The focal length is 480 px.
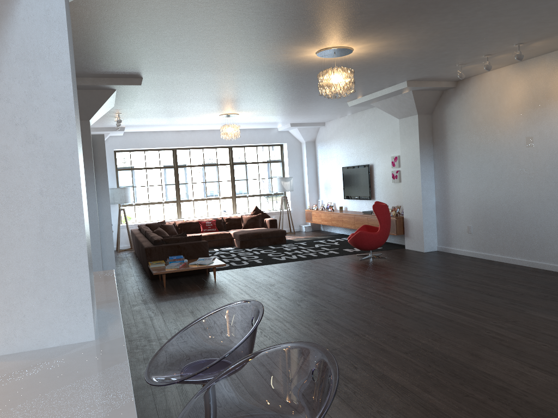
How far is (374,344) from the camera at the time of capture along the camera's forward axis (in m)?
4.29

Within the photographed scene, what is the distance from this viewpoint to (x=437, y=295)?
19.2 ft

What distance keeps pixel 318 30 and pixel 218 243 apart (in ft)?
24.2

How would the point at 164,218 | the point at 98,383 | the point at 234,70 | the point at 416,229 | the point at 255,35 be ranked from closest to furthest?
1. the point at 98,383
2. the point at 255,35
3. the point at 234,70
4. the point at 416,229
5. the point at 164,218

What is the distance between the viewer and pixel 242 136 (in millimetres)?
13376

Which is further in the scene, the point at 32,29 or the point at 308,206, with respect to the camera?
the point at 308,206

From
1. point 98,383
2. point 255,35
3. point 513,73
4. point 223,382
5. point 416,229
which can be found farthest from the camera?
point 416,229

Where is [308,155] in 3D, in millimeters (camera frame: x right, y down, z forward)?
(845, -1527, 13749)

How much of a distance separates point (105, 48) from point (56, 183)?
11.3ft

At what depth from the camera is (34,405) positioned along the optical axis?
1508 mm

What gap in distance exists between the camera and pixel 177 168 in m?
13.1

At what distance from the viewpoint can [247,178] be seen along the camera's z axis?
13.8 meters

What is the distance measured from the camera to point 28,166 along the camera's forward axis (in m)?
2.02

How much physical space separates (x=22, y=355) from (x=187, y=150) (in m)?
11.6

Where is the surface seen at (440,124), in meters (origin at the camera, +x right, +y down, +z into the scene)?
(2.91, -1.53, 8.71)

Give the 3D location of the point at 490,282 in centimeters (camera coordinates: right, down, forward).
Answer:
(277, 96, 633)

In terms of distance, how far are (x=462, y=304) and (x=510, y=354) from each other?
59.5 inches

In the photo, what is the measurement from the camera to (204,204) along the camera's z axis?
13.4m

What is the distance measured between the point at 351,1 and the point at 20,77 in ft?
9.73

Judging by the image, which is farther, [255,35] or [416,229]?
[416,229]

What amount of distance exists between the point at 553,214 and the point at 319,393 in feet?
21.3

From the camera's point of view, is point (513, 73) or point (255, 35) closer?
point (255, 35)

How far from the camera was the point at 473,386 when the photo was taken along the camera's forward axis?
3.34 metres
